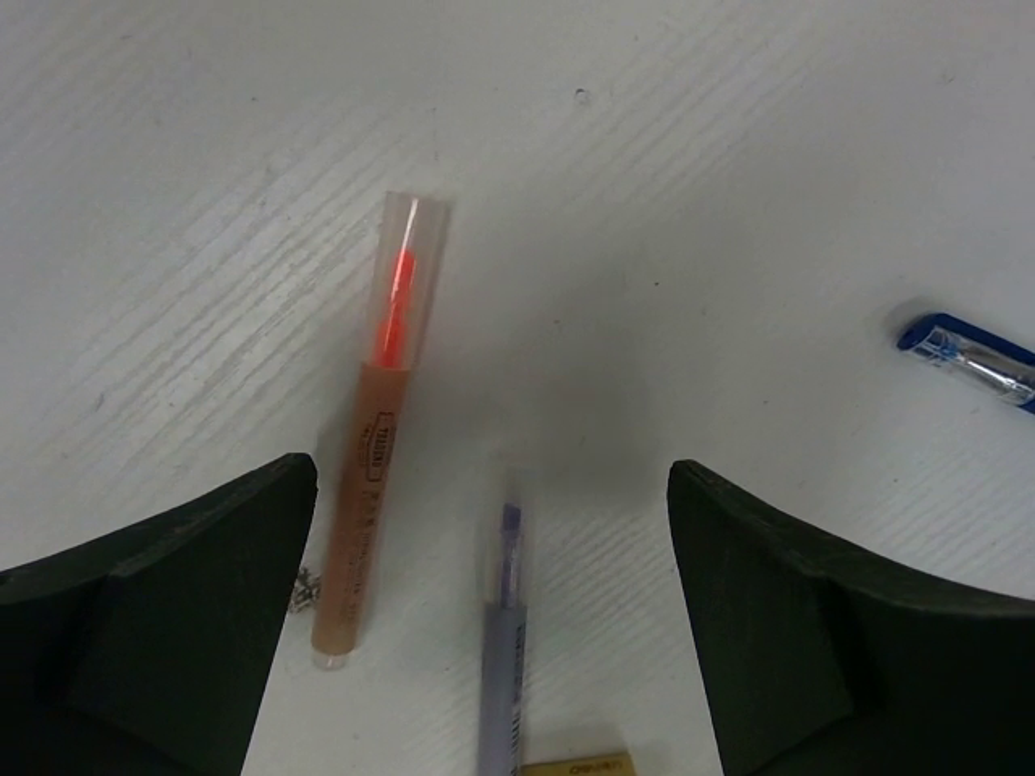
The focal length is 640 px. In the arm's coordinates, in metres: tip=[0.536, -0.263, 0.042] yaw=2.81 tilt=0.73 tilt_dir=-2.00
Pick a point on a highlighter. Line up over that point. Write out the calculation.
Highlighter: at (375, 485)
Where the gripper would land: (486, 462)
Offset right in the image ≈ -0.027 m
Offset up in the image ≈ -0.004 m
Image right, in the arm's axes = (cos(yaw), sin(yaw)) = (cos(2.81), sin(2.81)) = (-0.946, 0.326)
Image up, in the arm's axes = (-sin(yaw), cos(yaw)) = (-0.326, -0.946)
Move = offset right · image right + offset up · image up = -0.027 · (-0.946, 0.326) + (-0.004) · (-0.326, -0.946) = (0.027, -0.005) m
Target = tip + move = (0.536, -0.263) + (0.027, -0.005) = (0.563, -0.268) m
Distance to move = √(0.027² + (-0.005)²) = 0.027 m
Lined up before moving (within 0.02 m)? 0.027 ≥ 0.02, so no
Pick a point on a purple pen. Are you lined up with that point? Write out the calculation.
Purple pen: at (505, 649)
Where the gripper would land: (486, 462)
Offset right in the image ≈ 0.005 m
Offset up in the image ≈ -0.050 m
Image right, in the arm's axes = (cos(yaw), sin(yaw)) = (cos(2.81), sin(2.81)) = (-0.946, 0.326)
Image up, in the arm's axes = (-sin(yaw), cos(yaw)) = (-0.326, -0.946)
Move = offset right · image right + offset up · image up = 0.005 · (-0.946, 0.326) + (-0.050) · (-0.326, -0.946) = (0.012, 0.049) m
Target = tip + move = (0.536, -0.263) + (0.012, 0.049) = (0.548, -0.214) m
Distance to move = √(0.012² + 0.049²) = 0.050 m
Lined up (within 0.02 m)? 0.050 ≥ 0.02, so no
